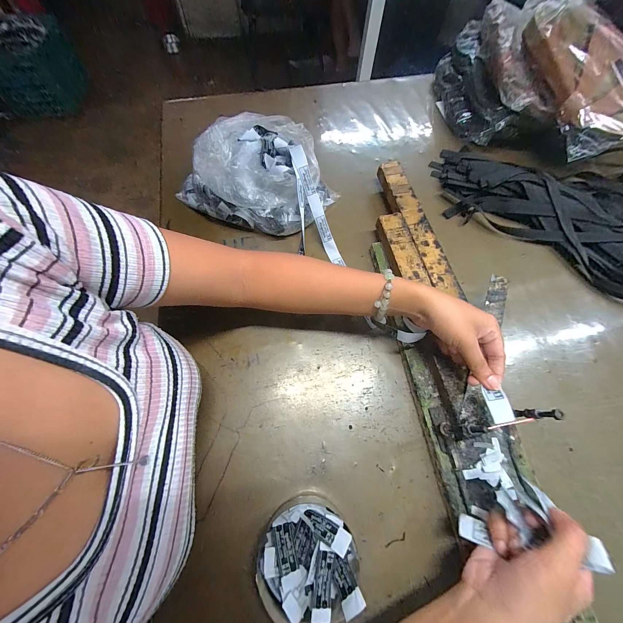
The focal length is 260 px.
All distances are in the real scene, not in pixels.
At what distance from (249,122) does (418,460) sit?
1.761 ft

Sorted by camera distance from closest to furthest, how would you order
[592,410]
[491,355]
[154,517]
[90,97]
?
1. [154,517]
2. [491,355]
3. [592,410]
4. [90,97]

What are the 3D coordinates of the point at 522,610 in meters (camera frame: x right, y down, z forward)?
(0.152, 0.216, 0.189)

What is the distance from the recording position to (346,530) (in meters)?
0.269

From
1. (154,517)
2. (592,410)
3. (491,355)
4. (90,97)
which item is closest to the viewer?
(154,517)

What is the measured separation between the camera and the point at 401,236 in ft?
1.323

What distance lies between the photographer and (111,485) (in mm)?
179

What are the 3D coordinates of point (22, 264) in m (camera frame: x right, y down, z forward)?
(-0.167, -0.027, 0.151)

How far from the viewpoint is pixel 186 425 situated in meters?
0.245

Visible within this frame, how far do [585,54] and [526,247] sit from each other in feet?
1.109

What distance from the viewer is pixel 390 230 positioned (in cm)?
40.6

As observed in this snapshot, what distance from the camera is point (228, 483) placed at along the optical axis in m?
0.310

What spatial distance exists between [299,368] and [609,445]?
0.415 metres

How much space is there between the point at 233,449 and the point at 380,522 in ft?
0.621

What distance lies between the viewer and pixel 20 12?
32.9cm

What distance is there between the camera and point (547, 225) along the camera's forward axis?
1.462ft

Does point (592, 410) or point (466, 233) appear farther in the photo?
point (466, 233)

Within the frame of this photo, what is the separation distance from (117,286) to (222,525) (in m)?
0.279

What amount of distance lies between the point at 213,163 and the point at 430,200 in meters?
0.384

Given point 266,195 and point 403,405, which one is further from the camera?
point 266,195

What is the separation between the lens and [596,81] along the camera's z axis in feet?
1.436

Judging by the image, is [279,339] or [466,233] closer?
[279,339]

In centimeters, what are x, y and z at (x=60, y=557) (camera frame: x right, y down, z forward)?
(-14.0, 13.7, 14.6)
